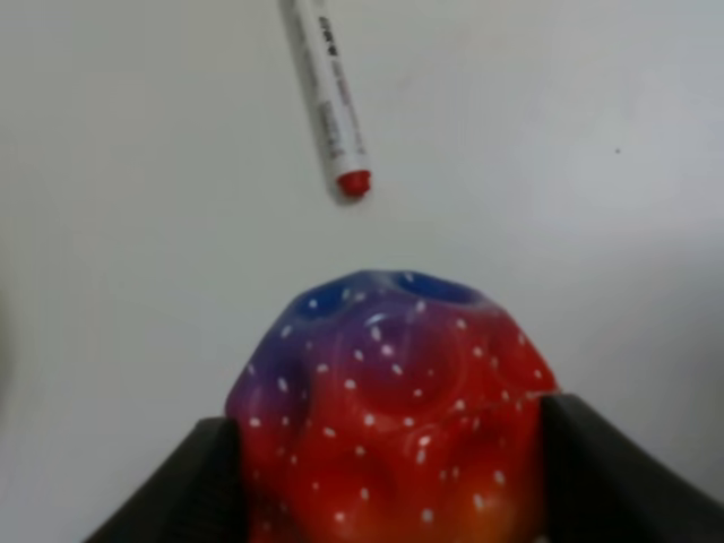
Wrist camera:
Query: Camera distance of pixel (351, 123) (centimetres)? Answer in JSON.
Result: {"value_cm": 30.1}
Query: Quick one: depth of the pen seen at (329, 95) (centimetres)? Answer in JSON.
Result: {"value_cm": 30.4}
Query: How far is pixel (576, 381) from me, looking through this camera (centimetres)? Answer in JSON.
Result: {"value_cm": 28.3}
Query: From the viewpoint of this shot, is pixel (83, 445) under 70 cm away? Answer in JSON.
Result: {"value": true}
